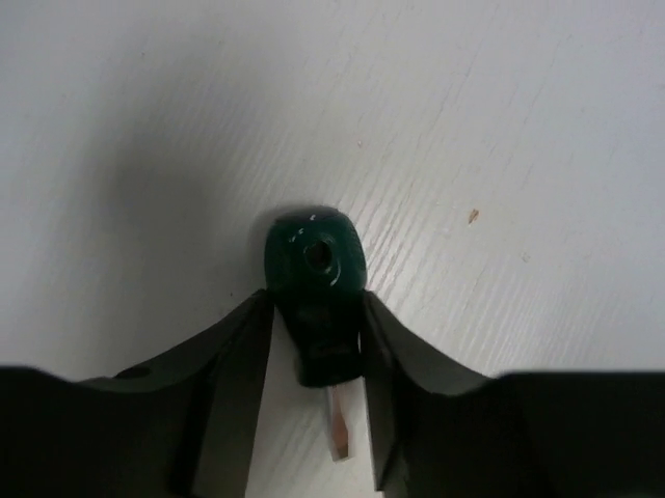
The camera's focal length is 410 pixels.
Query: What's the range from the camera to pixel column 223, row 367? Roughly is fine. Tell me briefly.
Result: About 0.08 meters.
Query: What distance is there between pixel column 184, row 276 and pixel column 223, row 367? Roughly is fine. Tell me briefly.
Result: Somewhere around 0.07 meters.
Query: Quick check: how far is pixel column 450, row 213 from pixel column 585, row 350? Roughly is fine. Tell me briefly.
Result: Looks like 0.09 meters.
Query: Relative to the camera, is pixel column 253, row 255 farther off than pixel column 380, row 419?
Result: Yes.
